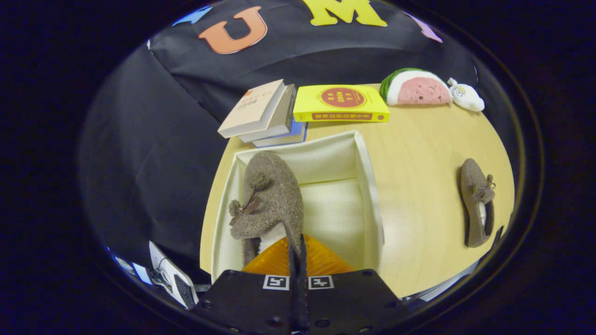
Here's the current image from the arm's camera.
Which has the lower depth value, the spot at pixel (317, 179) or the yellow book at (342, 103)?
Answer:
The spot at pixel (317, 179).
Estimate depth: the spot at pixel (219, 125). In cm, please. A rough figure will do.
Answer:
83 cm.
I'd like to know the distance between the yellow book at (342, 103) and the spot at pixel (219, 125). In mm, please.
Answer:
815 mm.
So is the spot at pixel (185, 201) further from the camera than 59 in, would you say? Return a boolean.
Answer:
False
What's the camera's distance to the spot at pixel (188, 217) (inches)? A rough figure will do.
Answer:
25 in.
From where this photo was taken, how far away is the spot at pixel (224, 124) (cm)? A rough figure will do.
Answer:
39 cm.
